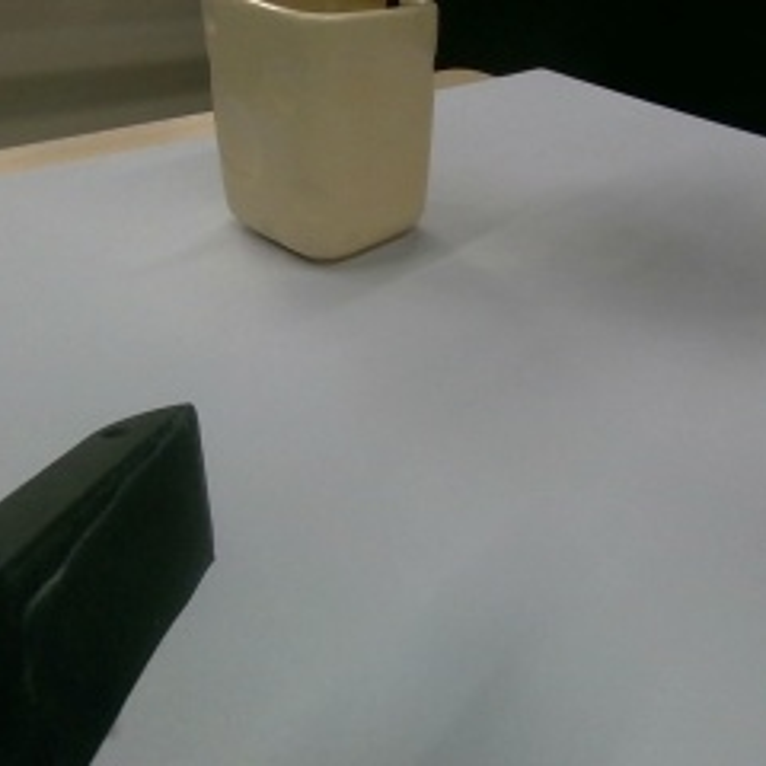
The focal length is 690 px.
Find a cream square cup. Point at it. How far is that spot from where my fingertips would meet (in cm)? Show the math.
Where the fingertips would meet: pixel (526, 429), depth ~ 11.4 cm
Cream square cup: pixel (323, 62), depth ~ 27.4 cm
Forward = object depth - fingertip depth = 27.4 - 11.4 = 16.0 cm
Right of the fingertips ~ -6.7 cm
Down from the fingertips ~ -13.5 cm
Straight-line distance = sqrt(forward**2 + right**2 + down**2) = sqrt(16.0**2 + (-6.7)**2 + (-13.5)**2) = 22.0 cm
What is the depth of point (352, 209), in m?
0.321
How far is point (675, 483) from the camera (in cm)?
23.9
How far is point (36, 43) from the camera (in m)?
1.266
